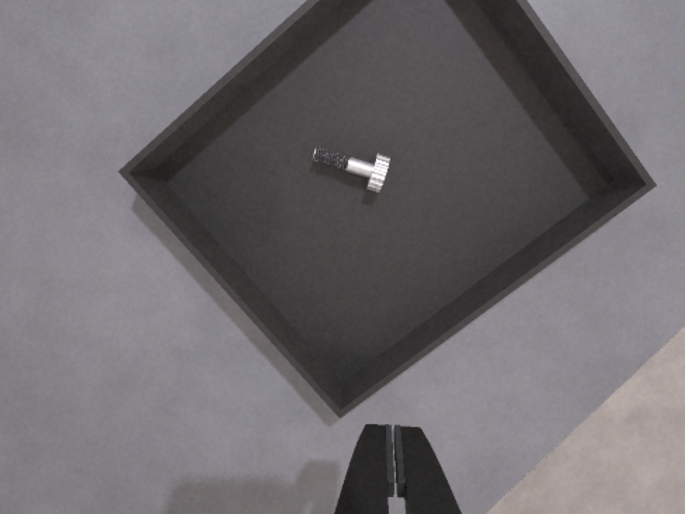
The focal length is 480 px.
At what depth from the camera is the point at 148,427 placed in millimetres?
306

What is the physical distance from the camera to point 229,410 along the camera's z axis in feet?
0.989

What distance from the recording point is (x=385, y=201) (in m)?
0.265

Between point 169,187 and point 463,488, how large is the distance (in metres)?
0.255

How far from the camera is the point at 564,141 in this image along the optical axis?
25.3 centimetres

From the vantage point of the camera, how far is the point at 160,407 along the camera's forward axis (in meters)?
0.303

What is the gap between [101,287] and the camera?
286mm

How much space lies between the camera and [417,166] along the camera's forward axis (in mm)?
259

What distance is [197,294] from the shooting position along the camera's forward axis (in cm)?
28.4

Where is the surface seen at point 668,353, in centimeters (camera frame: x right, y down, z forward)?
(46.8, 13.7, 69.0)

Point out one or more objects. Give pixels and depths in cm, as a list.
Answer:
- tray (452,136): 25.5 cm
- bolt (357,166): 24.7 cm

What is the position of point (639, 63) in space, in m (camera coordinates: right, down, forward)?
(0.155, -0.101, 0.246)

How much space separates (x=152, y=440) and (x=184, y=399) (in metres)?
0.036

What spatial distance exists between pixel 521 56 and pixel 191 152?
0.597 ft

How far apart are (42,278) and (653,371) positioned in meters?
0.758
